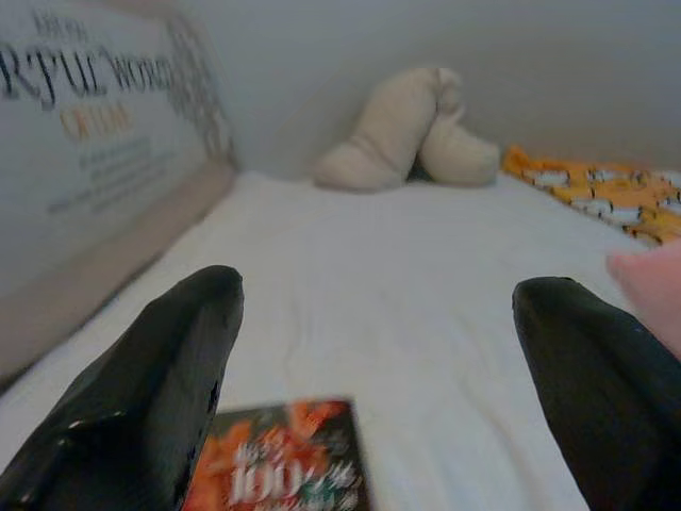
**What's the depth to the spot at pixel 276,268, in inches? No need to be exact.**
Close to 25in.

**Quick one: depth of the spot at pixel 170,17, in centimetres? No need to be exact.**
The depth is 101cm.

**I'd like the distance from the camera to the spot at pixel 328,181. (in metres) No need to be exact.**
It's roughly 1.07m from the lens.

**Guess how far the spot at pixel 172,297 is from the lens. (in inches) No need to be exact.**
Somewhere near 3in.

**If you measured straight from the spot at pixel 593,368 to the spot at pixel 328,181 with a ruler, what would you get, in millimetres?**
About 1019mm.

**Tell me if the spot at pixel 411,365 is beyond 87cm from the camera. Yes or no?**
No.

